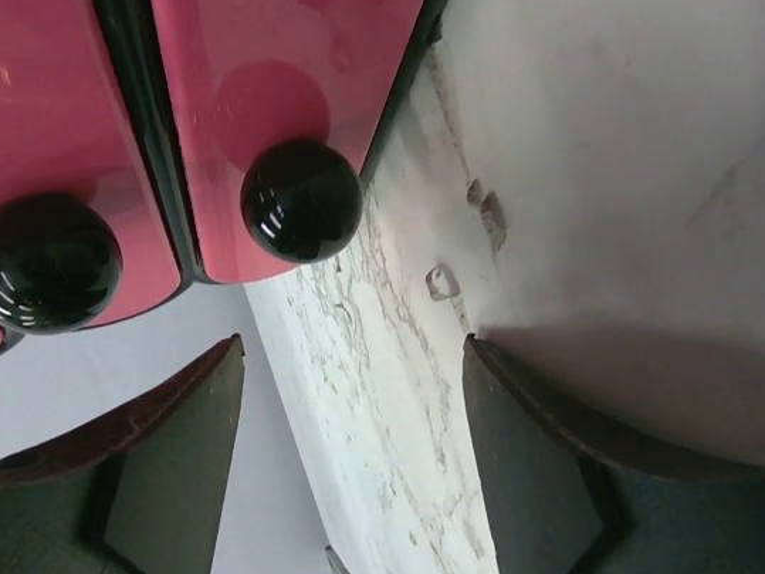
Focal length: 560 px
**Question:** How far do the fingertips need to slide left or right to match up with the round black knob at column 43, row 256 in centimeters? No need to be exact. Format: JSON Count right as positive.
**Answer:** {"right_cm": -6}

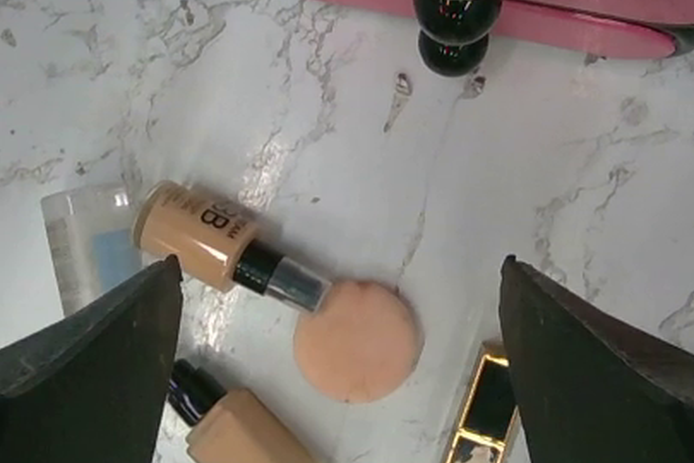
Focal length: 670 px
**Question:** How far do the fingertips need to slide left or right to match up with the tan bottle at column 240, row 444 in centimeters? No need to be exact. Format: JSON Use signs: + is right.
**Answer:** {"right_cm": -5}

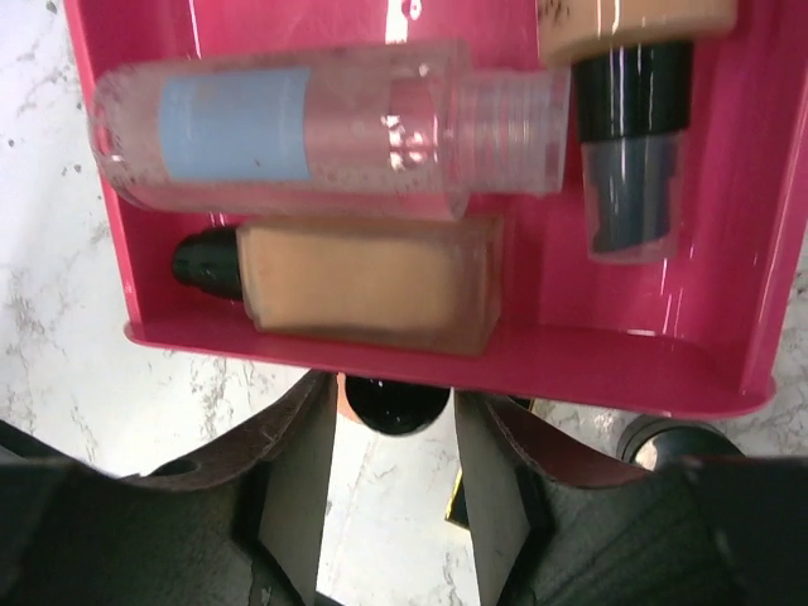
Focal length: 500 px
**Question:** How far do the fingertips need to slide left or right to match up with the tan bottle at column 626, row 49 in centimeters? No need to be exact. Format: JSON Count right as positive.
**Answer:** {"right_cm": 4}

